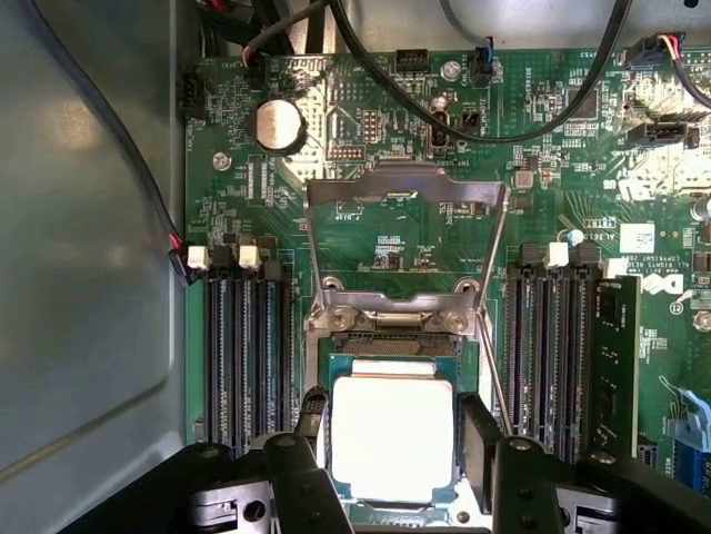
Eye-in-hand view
Is the surface at (223, 186) less than 4 inches out from the lens? Write 1 for yes and 0 for no.
0

Is the surface at (203, 458) less than 8 inches out from the lens? Write 1 for yes and 0 for no.
1

Is the surface at (202, 423) less than 10 inches out from the lens? Write 1 for yes and 0 for no.
1

